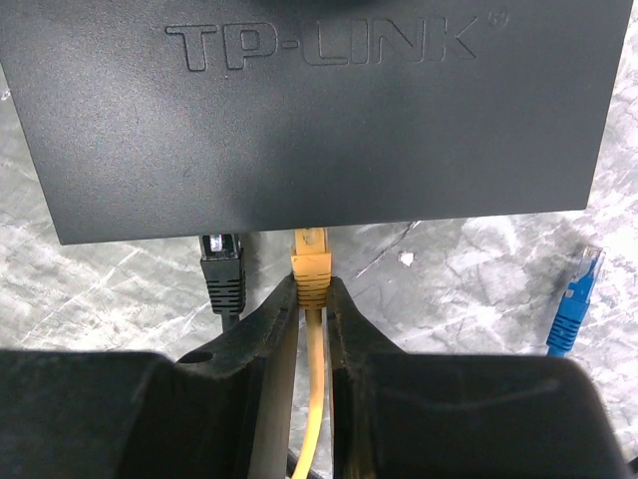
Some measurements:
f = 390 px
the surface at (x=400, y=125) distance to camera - 106 mm.
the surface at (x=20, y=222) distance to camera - 134 mm.
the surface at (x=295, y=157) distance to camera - 107 mm.
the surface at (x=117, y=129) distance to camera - 100 mm.
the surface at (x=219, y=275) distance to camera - 132 mm.
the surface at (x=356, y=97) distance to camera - 103 mm.
